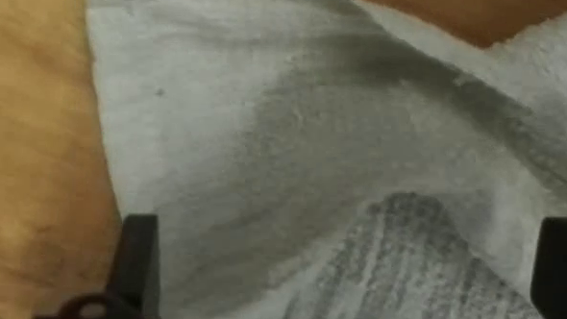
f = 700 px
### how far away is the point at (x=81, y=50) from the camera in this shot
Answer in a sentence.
It's about 17.6 cm away.

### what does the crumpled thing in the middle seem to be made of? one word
fabric

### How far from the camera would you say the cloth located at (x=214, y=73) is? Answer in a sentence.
The depth is 17.8 cm.

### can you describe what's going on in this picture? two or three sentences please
a pale, crumpled cloth lies on an orange-brown surface, with a fold running across it and a streaky grey patch near the bottom. dark gripper fingers poke in at the lower left and right edges. the picture is a bit blurry.

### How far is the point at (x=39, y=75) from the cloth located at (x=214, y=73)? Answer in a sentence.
I get 4.5 cm.

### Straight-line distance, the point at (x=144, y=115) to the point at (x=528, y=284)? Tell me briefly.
Best guess: 10.6 cm.

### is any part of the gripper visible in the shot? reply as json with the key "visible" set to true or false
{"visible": true}

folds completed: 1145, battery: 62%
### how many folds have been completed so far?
1145 folds

